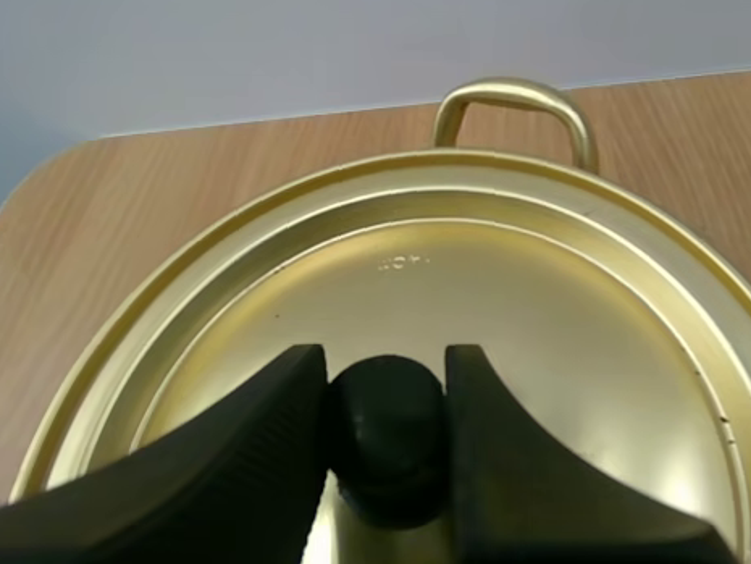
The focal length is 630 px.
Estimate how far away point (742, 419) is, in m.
0.13
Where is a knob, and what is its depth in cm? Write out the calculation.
Pixel: (390, 451)
Edge pixels: (386, 356), (386, 529)
Size in pixels = 529 − 356 = 173 px
Actual size ≈ 3.0 cm
Depth = focal length × actual size / size in pixels = 630 × 3.0 / 173 = 10.9 cm
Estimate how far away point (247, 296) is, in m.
0.17
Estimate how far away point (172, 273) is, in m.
0.17
